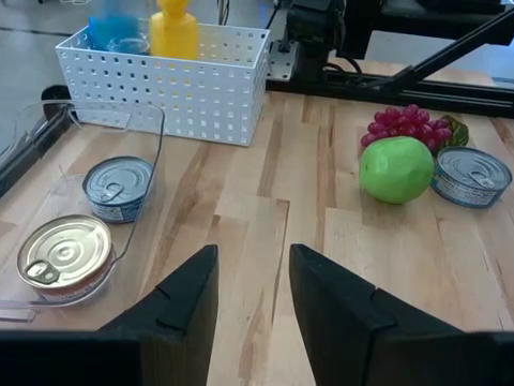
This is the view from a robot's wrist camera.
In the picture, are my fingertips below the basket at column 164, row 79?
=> Yes.
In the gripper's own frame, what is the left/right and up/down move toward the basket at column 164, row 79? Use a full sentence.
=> The sideways and vertical offset from the gripper's axis to the basket at column 164, row 79 is 9.4 centimeters to the left and 4.3 centimeters up.
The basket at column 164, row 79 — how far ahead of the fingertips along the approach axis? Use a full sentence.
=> The forward offset of the basket at column 164, row 79 from the gripper's fingertips along the approach axis is 40.0 centimeters.
